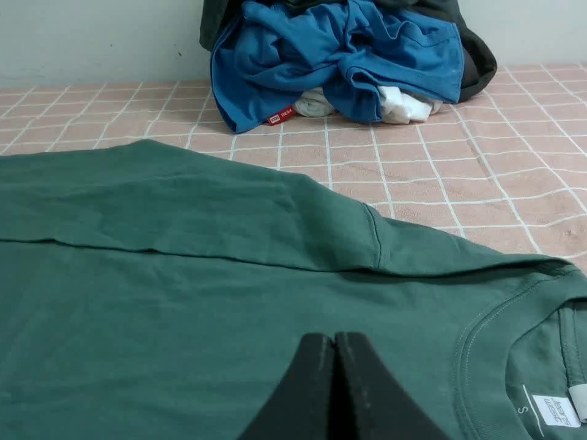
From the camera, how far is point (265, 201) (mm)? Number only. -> 452
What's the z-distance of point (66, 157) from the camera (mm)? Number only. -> 567
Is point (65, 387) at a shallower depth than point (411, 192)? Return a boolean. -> true
